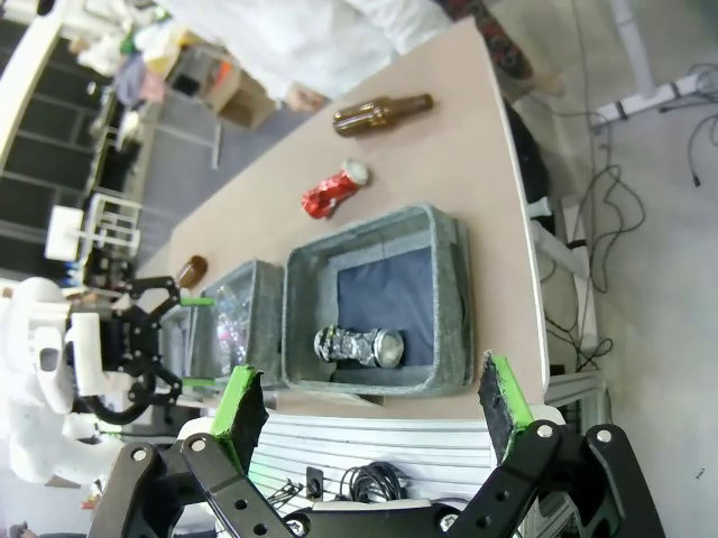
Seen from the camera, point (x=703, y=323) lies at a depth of 84.2 centimetres.
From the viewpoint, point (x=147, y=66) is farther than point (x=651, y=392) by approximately 122.5 centimetres.
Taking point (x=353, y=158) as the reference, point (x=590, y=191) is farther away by 45.0 centimetres.
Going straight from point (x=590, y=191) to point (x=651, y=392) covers 65.6 centimetres.
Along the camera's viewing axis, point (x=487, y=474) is 56.9 centimetres out.
